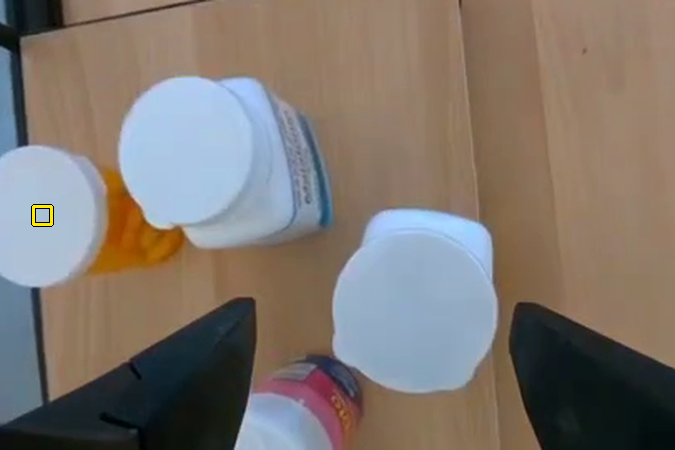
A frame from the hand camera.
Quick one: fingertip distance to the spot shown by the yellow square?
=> 123 millimetres
